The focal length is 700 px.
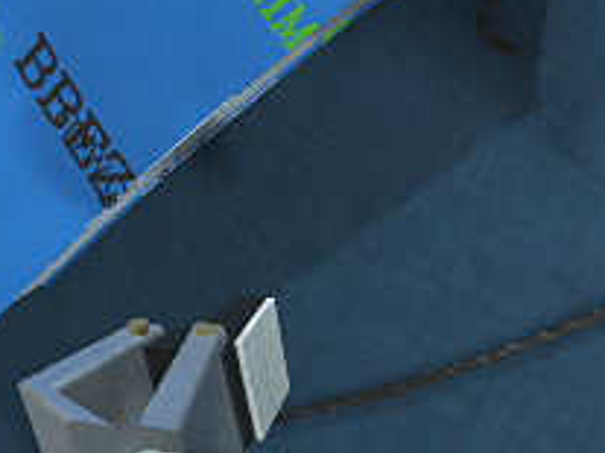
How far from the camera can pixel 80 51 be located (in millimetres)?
175

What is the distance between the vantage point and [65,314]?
9.72 inches

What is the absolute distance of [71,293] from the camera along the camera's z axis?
0.797ft

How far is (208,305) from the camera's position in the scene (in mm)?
226

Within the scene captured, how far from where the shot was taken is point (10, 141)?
0.191 meters
